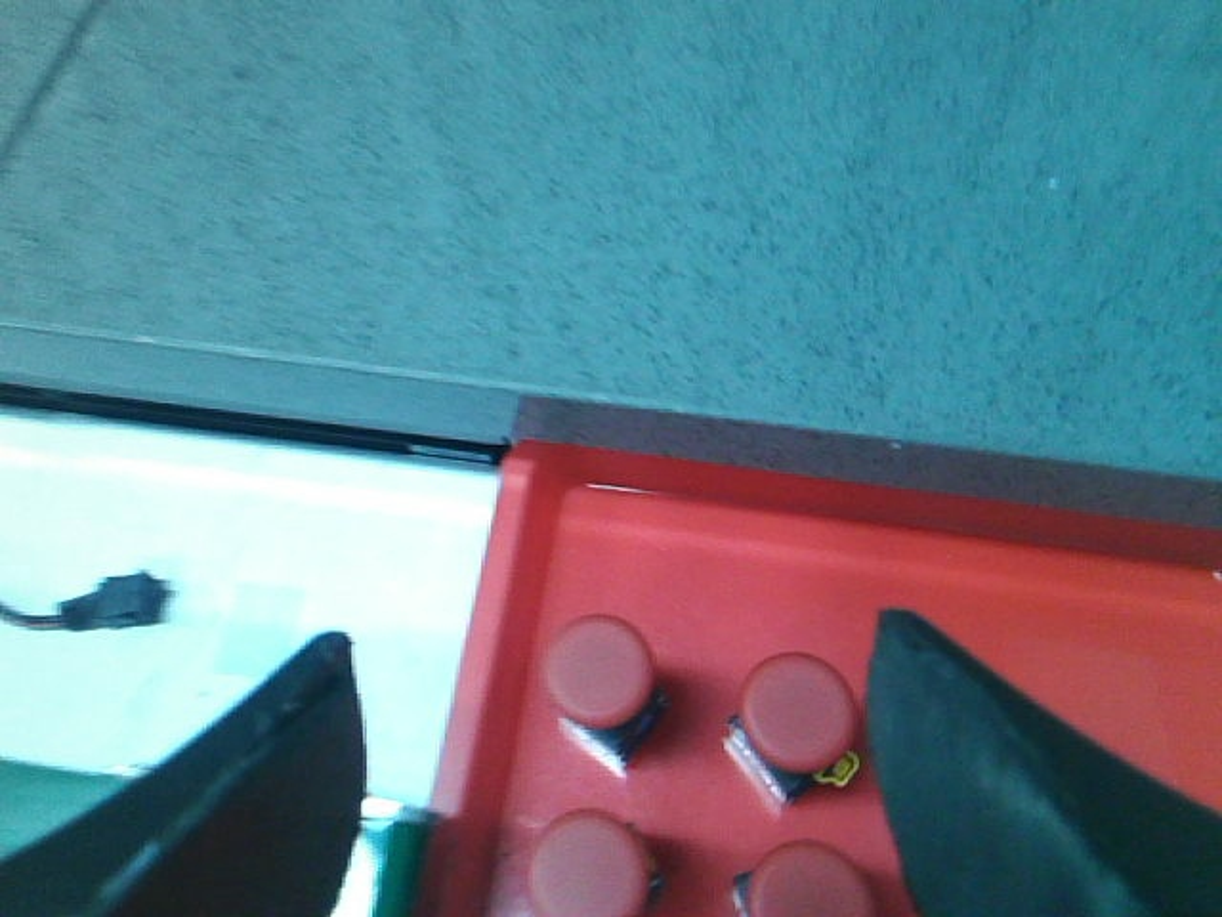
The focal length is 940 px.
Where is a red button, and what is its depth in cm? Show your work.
Pixel: (592, 860)
Edge pixels: (531, 863), (650, 863)
Apparent size = 650 - 531 = 119 px
Physical size ≈ 3.6 cm
Distance = focal length · physical size / apparent size = 940 · 3.6 / 119 = 28.4 cm
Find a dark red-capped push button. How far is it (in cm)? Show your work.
Pixel: (804, 879)
Edge pixels: (749, 878), (865, 878)
Apparent size = 865 - 749 = 116 px
Physical size ≈ 3.5 cm
Distance = focal length · physical size / apparent size = 940 · 3.5 / 116 = 28.4 cm
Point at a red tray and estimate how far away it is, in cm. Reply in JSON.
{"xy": [732, 564], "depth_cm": 41.3}
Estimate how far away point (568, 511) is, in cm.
42.6
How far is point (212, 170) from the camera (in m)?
0.41
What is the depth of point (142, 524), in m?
0.43
